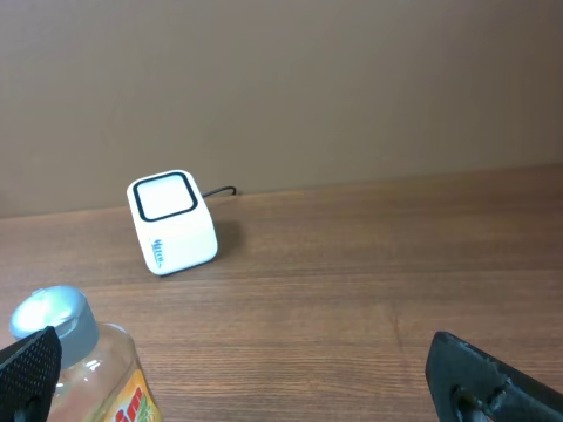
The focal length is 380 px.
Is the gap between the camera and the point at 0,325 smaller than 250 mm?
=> Nope
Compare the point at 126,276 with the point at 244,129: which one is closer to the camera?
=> The point at 126,276
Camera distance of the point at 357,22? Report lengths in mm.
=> 512 mm
